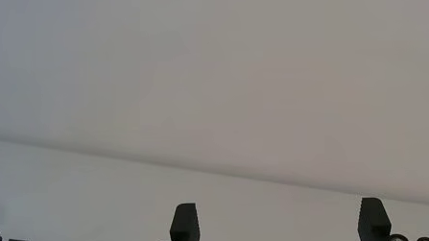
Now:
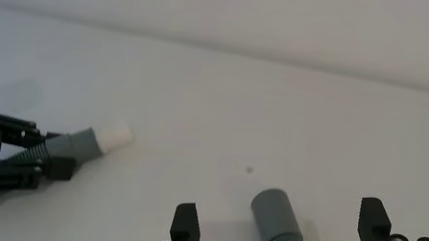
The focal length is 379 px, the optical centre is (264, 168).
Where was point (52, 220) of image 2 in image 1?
out of view
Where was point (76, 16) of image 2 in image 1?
[47, 150]
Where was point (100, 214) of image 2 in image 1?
out of view
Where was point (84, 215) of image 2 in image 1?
out of view
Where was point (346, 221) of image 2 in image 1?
out of view
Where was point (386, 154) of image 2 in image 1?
out of view
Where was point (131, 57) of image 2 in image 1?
[99, 185]
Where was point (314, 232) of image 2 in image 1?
out of view
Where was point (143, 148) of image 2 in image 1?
out of view
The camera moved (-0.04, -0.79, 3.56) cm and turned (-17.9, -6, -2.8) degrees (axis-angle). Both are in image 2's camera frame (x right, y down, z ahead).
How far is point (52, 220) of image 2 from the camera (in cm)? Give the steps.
In image 1: out of view, so can't triangulate
Depth by eye ≈ 28.8 cm
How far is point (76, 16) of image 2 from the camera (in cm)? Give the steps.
In image 1: (47, 150)
Lens distortion: small
Corrected for the turn = (47, 150) rotated by (17.9, 6, 2.8) degrees = (88, 20)
Disparity in x = 88 - 76 = 12 px
Pixels from centre = 88 - 264 = -176 px
Depth = (focal length * move right - pixels from centre * move ahead) / disparity = (379 * (-0.04) - (-176) * 3.56) / 12 = (-15.16 - (-626.56)) / 12 = 611.4 / 12 = 50.9 cm
